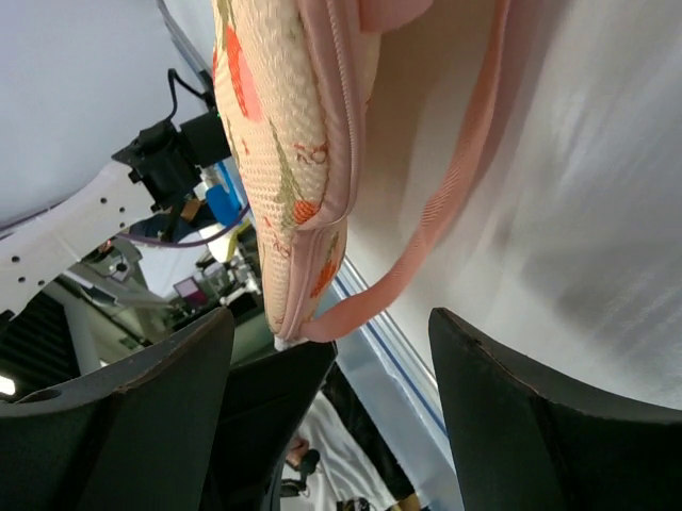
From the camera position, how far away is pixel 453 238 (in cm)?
18.2

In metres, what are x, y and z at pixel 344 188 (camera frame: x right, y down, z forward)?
(0.001, -0.020, 0.118)

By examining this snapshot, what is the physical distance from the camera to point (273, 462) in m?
0.215

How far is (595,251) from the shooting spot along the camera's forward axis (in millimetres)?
113

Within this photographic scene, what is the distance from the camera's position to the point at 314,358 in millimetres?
225

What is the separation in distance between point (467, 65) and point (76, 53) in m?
0.769

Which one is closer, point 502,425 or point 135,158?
point 502,425

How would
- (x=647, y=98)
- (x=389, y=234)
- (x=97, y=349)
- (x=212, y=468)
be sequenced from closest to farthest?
(x=647, y=98), (x=212, y=468), (x=389, y=234), (x=97, y=349)

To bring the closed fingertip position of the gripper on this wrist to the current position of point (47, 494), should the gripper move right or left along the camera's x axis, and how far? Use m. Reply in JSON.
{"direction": "left", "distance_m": 0.037}

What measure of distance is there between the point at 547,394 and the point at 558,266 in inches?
2.61

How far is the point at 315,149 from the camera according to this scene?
0.358 ft

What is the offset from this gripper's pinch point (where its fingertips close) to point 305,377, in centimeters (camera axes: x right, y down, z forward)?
(-1.5, 4.3, 7.4)

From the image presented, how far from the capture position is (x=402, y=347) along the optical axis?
35.5cm

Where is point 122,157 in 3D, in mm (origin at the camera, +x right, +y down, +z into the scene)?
(-254, -118, 480)

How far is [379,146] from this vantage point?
0.664 feet

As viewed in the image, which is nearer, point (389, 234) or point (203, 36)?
point (389, 234)

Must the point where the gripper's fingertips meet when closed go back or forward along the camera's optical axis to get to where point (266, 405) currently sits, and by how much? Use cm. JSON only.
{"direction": "forward", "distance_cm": 7.0}

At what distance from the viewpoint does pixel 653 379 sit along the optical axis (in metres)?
0.118

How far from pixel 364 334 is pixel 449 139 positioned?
32.3 centimetres

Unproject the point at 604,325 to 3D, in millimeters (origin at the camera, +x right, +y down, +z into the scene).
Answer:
(79, 20, 124)

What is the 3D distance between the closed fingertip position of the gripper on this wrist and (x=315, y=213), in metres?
0.040

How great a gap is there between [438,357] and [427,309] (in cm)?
12.2

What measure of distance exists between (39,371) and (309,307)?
4.353 metres

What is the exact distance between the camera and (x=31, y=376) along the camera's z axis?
344.2 centimetres

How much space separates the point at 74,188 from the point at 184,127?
467 mm

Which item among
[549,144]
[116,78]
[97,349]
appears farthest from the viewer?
[97,349]

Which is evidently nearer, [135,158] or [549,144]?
[549,144]
